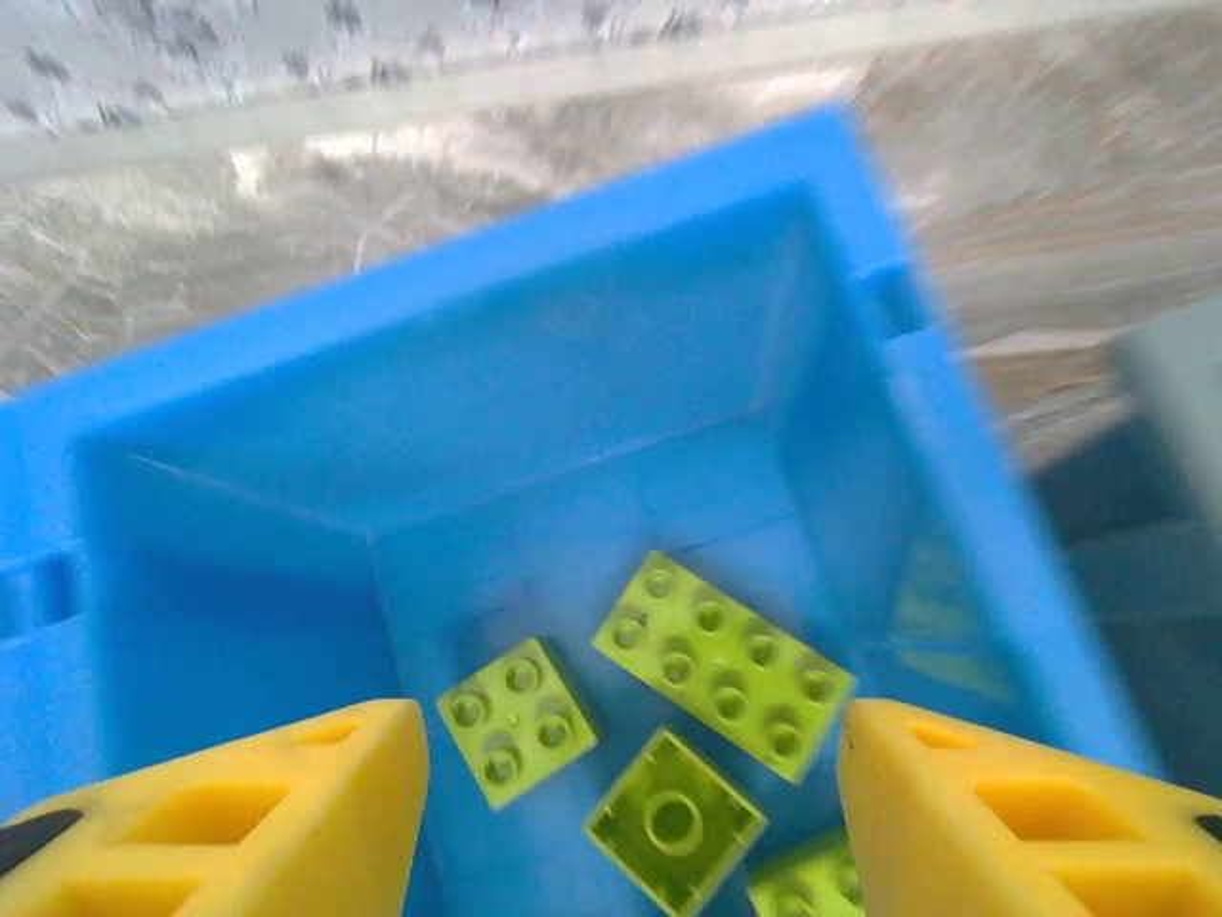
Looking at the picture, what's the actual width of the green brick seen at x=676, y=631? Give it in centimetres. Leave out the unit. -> 3.1
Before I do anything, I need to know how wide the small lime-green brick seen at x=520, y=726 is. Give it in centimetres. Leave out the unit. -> 3.3
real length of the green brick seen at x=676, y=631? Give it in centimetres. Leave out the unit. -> 6.3
